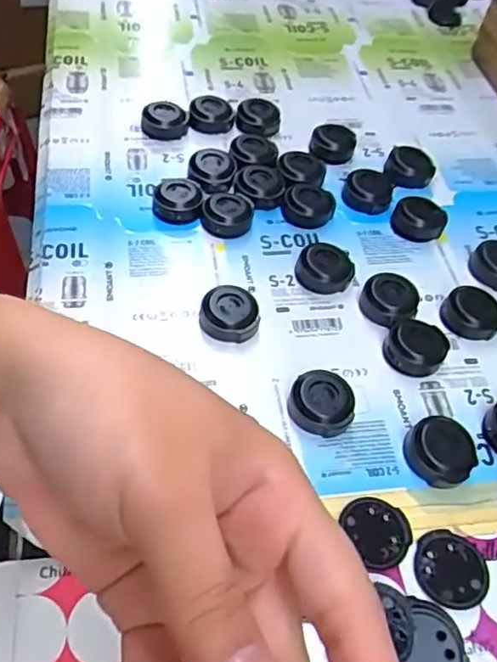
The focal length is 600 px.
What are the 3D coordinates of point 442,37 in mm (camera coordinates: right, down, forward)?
(167, -253, 524)

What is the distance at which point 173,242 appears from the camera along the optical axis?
0.346 m

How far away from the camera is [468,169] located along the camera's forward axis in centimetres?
41.2

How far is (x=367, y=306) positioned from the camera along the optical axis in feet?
1.062

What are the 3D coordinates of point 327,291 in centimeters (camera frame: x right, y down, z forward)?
(4.4, -2.2, 33.4)

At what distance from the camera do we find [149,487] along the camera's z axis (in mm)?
125

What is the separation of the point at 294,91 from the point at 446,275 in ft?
0.637

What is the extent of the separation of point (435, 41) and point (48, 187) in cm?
36.0

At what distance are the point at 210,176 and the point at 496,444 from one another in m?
0.220

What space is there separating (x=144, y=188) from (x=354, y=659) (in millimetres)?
305

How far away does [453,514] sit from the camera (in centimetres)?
26.2

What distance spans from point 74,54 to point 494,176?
1.040 ft

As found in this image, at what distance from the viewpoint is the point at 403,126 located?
0.434 metres

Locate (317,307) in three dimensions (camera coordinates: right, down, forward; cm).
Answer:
(3.7, -1.3, 32.7)

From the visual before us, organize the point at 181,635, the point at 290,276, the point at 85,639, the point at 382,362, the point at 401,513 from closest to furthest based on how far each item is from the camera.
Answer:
the point at 181,635
the point at 85,639
the point at 401,513
the point at 382,362
the point at 290,276

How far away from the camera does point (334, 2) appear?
54.1 cm

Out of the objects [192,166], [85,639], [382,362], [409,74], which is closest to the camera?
[85,639]

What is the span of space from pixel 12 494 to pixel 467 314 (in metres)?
0.252

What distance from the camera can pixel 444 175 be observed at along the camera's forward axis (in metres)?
0.399

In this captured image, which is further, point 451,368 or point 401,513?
point 451,368

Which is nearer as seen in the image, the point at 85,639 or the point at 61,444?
the point at 61,444

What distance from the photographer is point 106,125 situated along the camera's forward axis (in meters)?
0.403

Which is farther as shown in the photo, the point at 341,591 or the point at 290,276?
the point at 290,276
